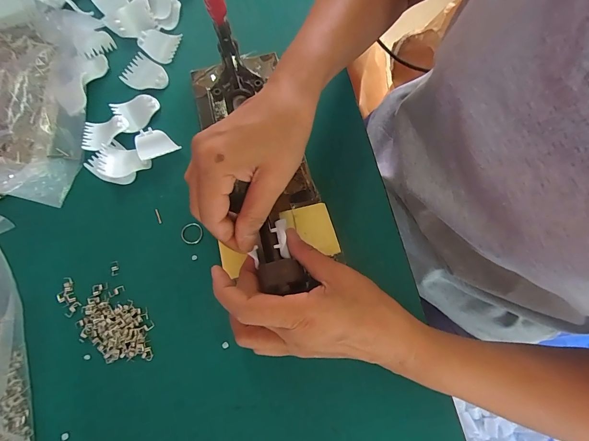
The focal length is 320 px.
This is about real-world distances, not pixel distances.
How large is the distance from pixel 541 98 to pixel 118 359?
37.0 centimetres

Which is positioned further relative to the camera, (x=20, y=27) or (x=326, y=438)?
(x=20, y=27)

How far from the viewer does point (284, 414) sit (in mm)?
273

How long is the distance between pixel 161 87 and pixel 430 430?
0.423m

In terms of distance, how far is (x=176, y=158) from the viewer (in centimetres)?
32.5

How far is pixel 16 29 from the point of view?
1.203ft

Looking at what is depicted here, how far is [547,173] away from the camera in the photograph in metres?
0.198

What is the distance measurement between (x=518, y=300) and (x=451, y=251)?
3.07 inches

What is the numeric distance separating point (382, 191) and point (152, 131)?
0.246 metres

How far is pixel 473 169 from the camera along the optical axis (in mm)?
240

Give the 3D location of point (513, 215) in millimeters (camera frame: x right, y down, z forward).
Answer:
(149, -3, 218)

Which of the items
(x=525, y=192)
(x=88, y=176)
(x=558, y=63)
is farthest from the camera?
(x=88, y=176)

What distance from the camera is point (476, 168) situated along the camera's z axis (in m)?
0.236

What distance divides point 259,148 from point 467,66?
150 millimetres

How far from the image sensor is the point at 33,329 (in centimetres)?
28.7

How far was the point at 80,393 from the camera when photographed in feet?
0.906

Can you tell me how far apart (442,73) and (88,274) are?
34.9 centimetres

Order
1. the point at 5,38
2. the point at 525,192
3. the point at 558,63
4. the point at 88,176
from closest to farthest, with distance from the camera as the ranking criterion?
1. the point at 558,63
2. the point at 525,192
3. the point at 88,176
4. the point at 5,38

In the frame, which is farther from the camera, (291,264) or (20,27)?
(20,27)

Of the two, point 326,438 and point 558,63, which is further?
point 326,438

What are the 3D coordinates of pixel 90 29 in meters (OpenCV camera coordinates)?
(-0.230, -0.216, 0.361)

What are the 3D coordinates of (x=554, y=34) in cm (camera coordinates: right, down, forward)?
(14.3, -10.2, 17.6)

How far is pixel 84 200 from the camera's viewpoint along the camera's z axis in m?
0.318
